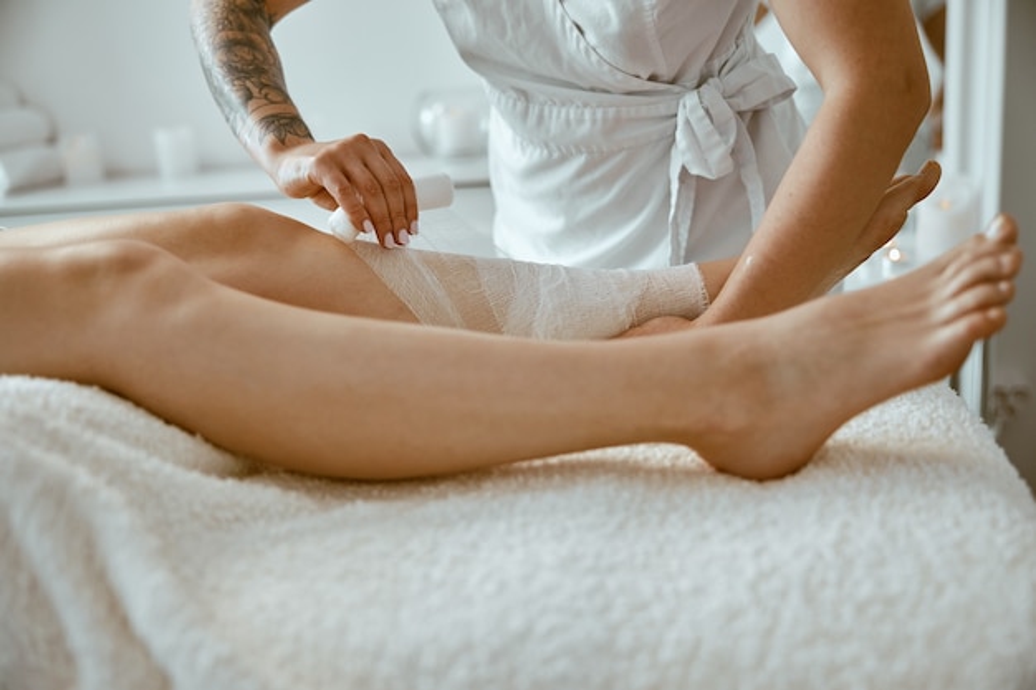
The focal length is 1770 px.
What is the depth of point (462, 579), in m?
0.874
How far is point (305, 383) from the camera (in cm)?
95.6
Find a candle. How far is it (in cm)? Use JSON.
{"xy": [945, 217], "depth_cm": 172.8}
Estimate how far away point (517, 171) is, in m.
1.461
